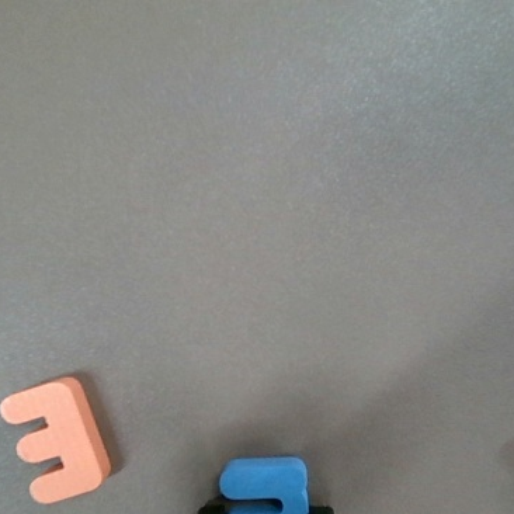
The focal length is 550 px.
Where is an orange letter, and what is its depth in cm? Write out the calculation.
Pixel: (68, 438)
Edges: (37, 387), (76, 495)
Size in pixels = √((76 - 37)² + (495 - 387)²) = 115 px
Actual size ≈ 3.1 cm
Distance from the camera = focal length × actual size / size in pixels = 550 × 3.1 / 115 = 14.8 cm
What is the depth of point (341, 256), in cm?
15.0
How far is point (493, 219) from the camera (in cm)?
15.0
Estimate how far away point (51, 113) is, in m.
0.143
